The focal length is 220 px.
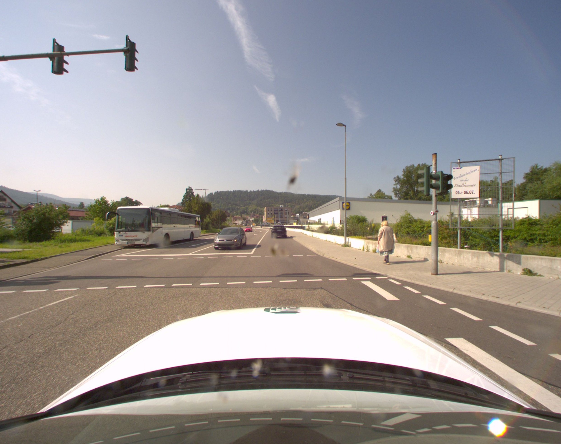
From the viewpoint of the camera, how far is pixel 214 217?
5876cm

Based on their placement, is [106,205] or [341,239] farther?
[106,205]

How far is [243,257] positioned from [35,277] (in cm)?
702

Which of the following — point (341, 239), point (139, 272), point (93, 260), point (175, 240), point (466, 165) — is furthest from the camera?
point (175, 240)

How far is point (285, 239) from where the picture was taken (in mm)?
23583

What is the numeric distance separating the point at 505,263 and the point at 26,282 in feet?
45.7

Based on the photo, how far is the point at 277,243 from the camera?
1826 cm

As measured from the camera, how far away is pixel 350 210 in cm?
5550

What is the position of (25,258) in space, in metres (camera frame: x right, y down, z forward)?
(-10.94, 1.53, 9.39)

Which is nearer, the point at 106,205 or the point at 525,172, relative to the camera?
the point at 106,205

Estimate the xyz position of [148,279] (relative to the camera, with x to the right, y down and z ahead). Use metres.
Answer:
(-3.85, 1.67, 6.42)

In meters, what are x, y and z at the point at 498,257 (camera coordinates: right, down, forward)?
(6.52, 1.06, 6.64)

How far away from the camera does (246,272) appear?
714cm

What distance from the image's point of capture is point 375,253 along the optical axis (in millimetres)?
10319

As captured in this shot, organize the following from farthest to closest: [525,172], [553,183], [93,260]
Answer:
[525,172] → [553,183] → [93,260]

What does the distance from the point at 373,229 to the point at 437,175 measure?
132 ft

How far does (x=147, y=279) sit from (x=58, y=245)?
515 inches

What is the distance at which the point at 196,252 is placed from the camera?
1278 centimetres

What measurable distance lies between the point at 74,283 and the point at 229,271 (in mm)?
4286

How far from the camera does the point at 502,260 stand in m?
6.55

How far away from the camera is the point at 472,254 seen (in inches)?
285

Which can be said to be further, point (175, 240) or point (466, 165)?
point (175, 240)

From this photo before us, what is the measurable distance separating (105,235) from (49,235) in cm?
764
